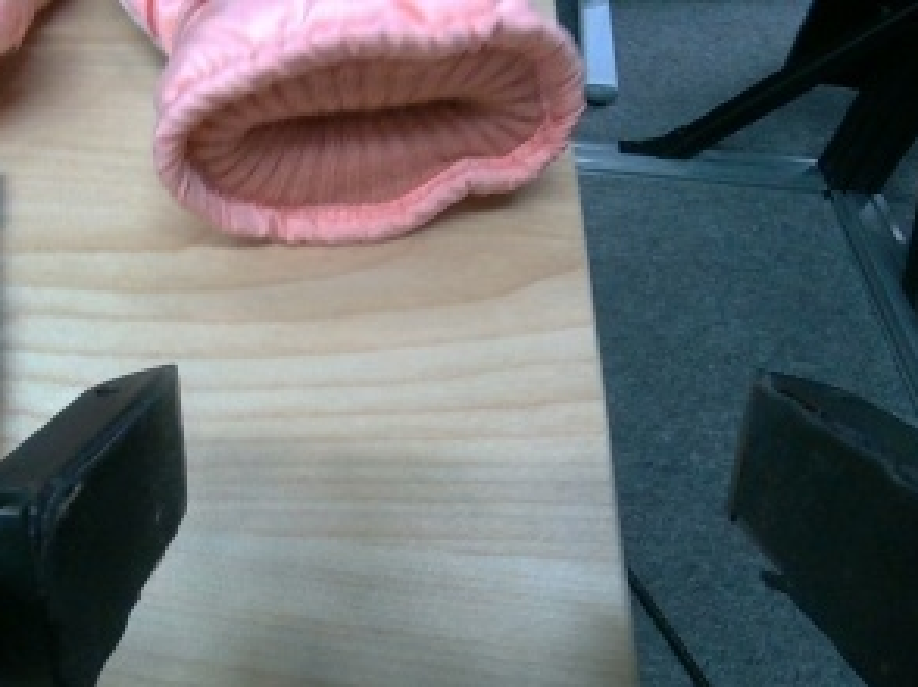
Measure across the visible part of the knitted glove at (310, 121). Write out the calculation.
Physical span ≈ 9.7 cm
Edges: (160, 121), (576, 121)
Apparent span = 576 - 160 = 416 px
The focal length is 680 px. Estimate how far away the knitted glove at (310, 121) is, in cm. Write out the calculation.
Depth = focal length × physical span / apparent span = 680 × 9.7 / 416 = 15.9 cm
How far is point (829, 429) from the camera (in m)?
0.077
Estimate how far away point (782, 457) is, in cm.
8.4
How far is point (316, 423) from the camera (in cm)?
13.9
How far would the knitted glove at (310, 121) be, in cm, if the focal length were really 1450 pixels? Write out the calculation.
Depth = focal length × physical span / apparent span = 1450 × 9.7 / 416 = 33.8 cm
